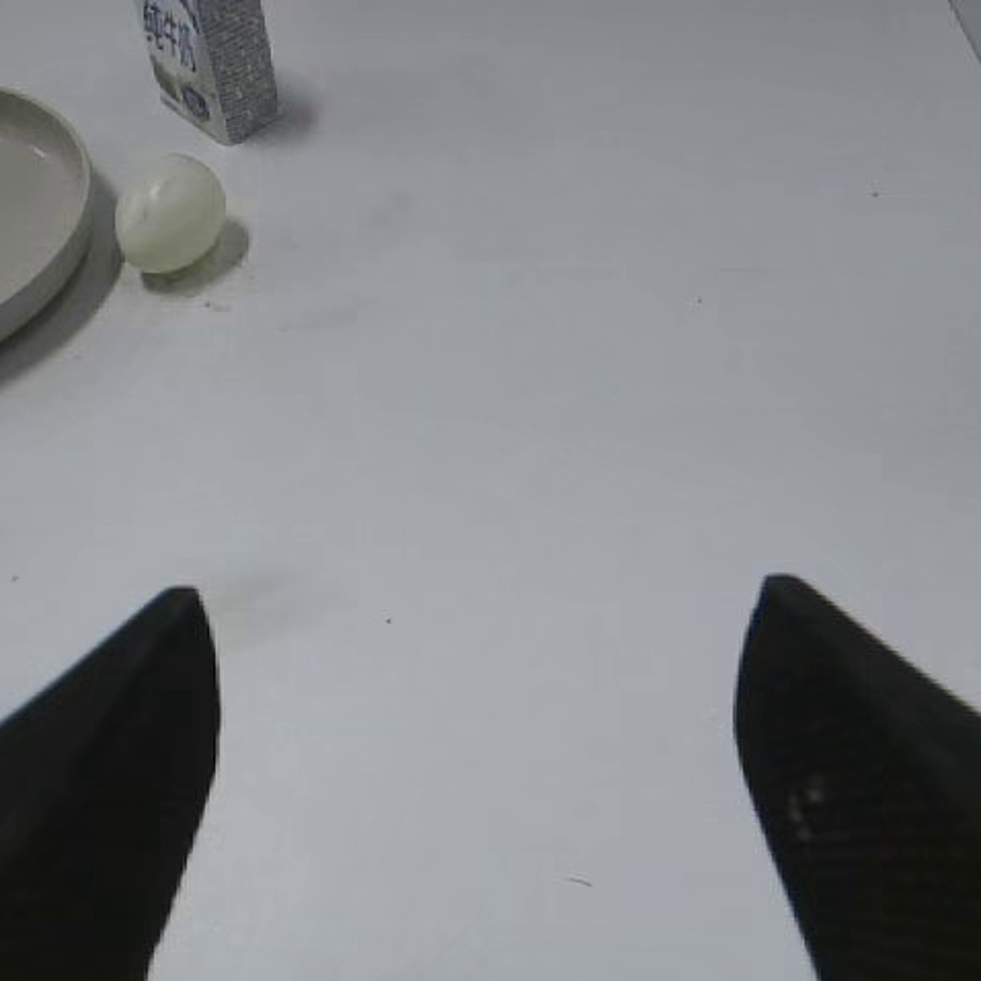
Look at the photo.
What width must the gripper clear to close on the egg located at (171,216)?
approximately 5 centimeters
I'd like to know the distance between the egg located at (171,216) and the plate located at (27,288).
approximately 7 centimeters
